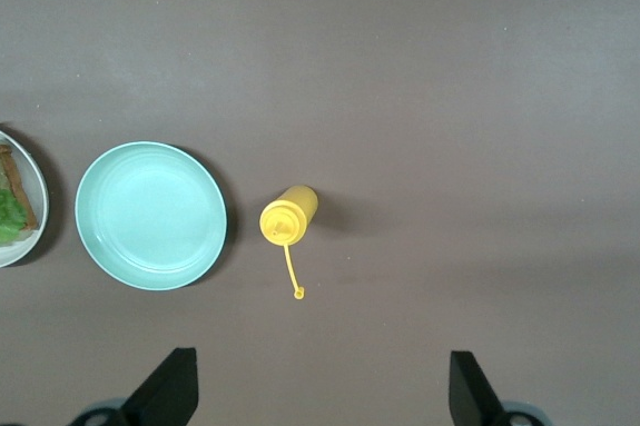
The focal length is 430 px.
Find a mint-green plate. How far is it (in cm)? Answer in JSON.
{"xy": [150, 213], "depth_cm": 57.6}
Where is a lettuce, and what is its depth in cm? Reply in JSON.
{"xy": [10, 211], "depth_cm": 56.0}
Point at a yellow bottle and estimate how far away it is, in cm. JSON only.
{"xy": [284, 220], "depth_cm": 42.4}
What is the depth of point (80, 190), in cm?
55.1
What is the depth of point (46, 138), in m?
0.567
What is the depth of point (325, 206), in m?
0.572
